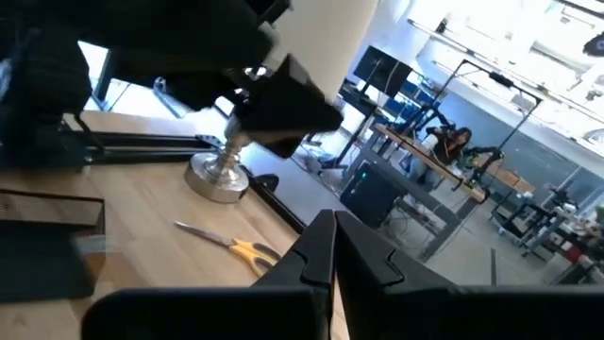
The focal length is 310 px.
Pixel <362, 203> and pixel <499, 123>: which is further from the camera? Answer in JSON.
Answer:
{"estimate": "pixel <499, 123>"}
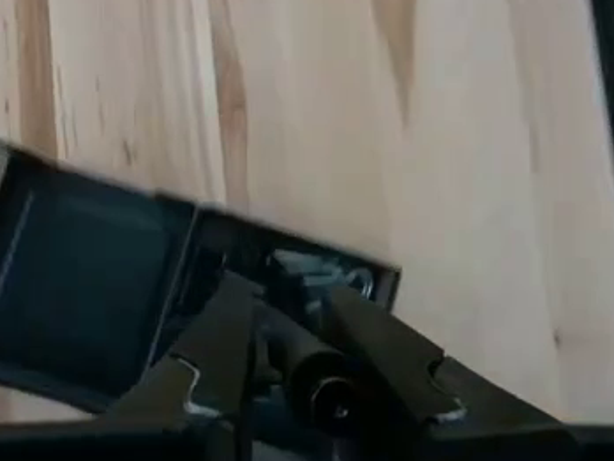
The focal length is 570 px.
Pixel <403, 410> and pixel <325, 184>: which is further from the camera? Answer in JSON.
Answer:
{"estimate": "pixel <325, 184>"}
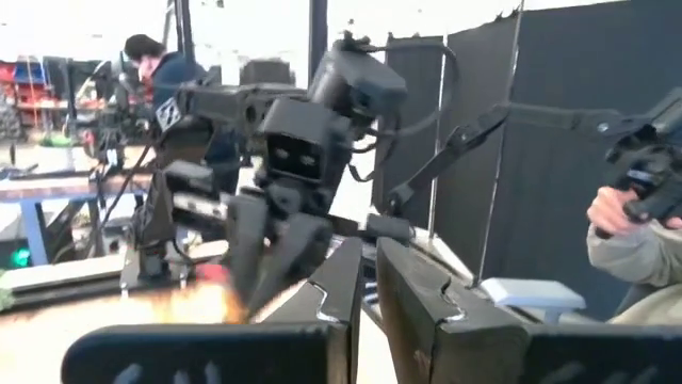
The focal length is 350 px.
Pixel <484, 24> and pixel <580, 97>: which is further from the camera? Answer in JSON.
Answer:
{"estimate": "pixel <484, 24>"}
